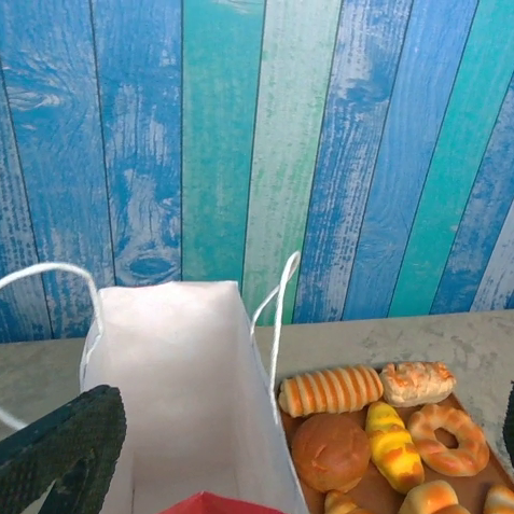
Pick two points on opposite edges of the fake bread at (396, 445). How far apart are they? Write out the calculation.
Real span ≈ 5.2 cm
Opposite edges: (372, 456), (411, 439)
Apparent span = √((411 − 372)² + (456 − 439)²) = 43 px
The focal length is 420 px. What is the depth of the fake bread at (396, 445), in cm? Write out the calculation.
Distance = focal length × real span ÷ apparent span = 420 × 5.2 ÷ 43 = 50.8 cm
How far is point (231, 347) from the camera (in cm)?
39.6
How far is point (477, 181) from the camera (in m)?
0.713
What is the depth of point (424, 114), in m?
0.625
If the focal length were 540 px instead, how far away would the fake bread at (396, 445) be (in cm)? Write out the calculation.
Distance = focal length × real span ÷ apparent span = 540 × 5.2 ÷ 43 = 65.3 cm
